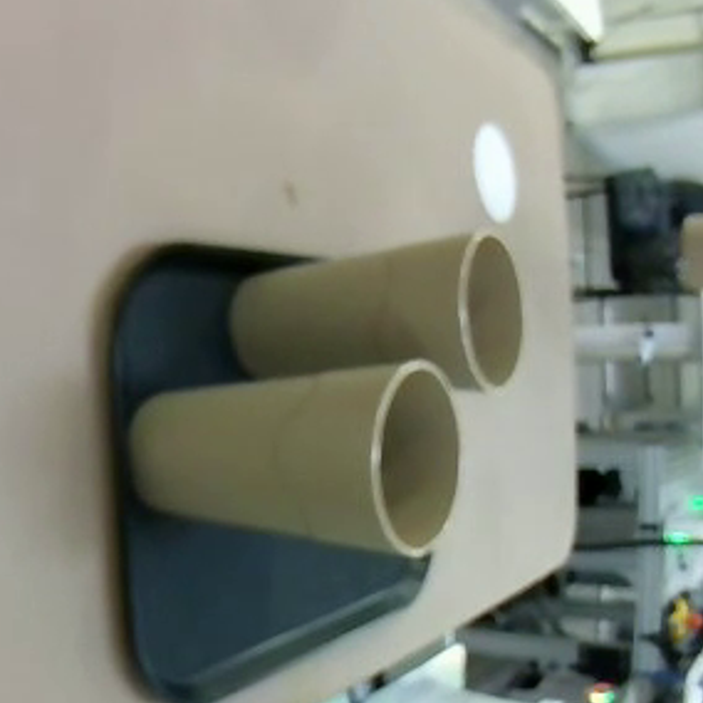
distance from camera to the cup at pixel (327, 456)? Measure in inches.
Depth: 14.9 inches.
Would you mind estimating how wide the cup at pixel (327, 456) is? Measure in inches.
My estimate is 2.8 inches.
I'm curious how long the cup at pixel (327, 456) is. Measure in inches.
Looks like 6.5 inches.
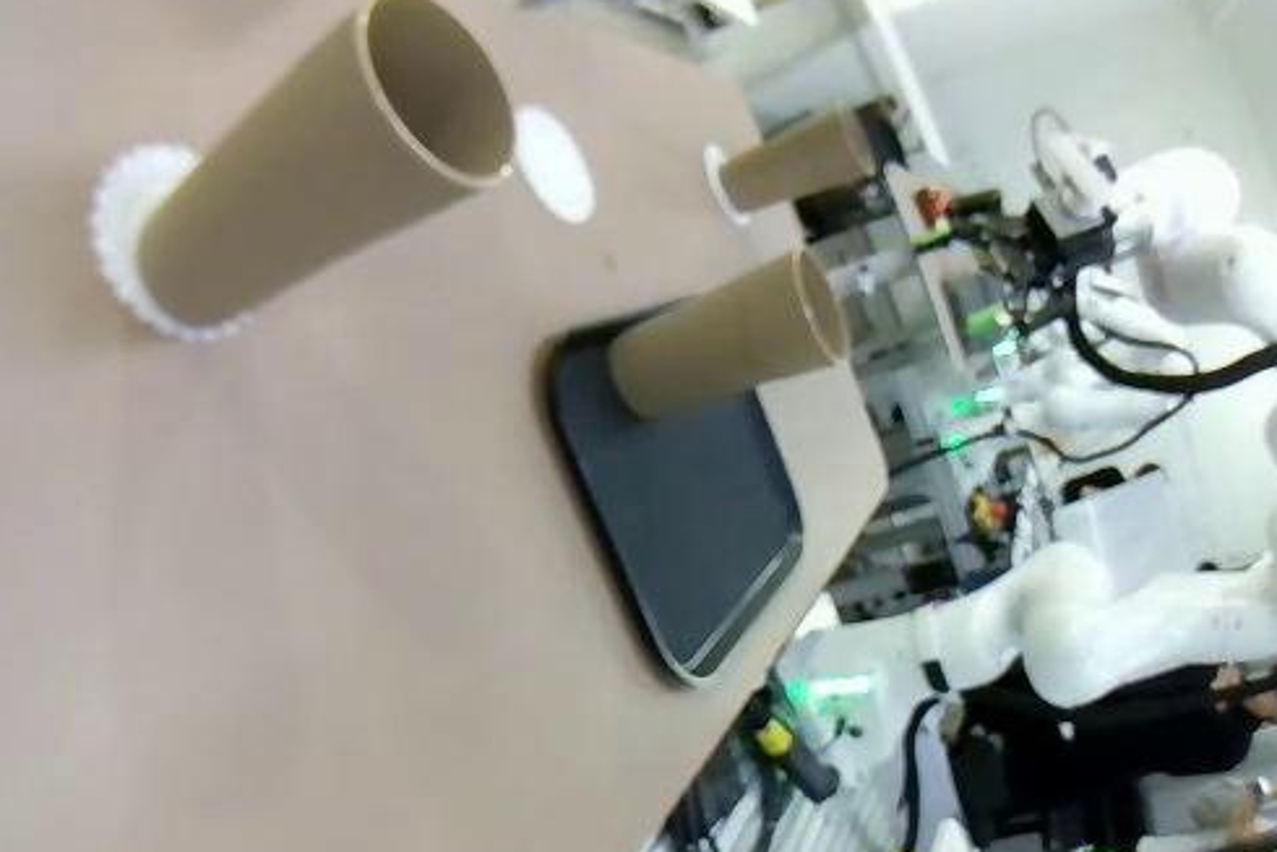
distance from camera to the cup at pixel (762, 326)? Measure in inches.
Depth: 24.2 inches.
